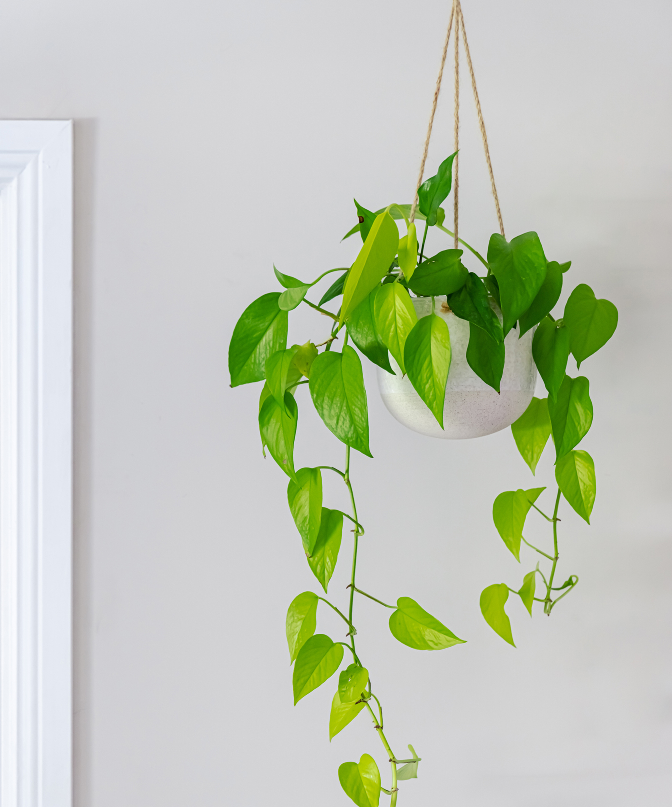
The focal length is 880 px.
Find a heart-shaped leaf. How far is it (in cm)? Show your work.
Pixel: (419, 628)
Endpoints: (393, 613), (463, 643)
Apparent size = sqrt((463 - 393)^2 + (643 - 613)^2) = 76 px
True size ≈ 7.7 cm
Distance from the camera = focal length * true size / apparent size = 880 * 7.7 / 76 = 89.2 cm
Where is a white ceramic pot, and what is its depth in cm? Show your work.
Pixel: (465, 385)
Endpoints: (384, 401), (536, 372)
Apparent size = sqrt((536 - 384)^2 + (401 - 372)^2) = 155 px
True size ≈ 15.6 cm
Distance from the camera = focal length * true size / apparent size = 880 * 15.6 / 155 = 88.6 cm
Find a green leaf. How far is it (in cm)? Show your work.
Pixel: (429, 361)
Endpoints: (426, 316), (441, 428)
Apparent size = sqrt((441 - 426)^2 + (428 - 316)^2) = 113 px
True size ≈ 10.2 cm
Distance from the camera = focal length * true size / apparent size = 880 * 10.2 / 113 = 79.4 cm
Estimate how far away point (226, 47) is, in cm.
114.6
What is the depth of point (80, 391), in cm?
114.5
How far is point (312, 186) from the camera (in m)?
1.15
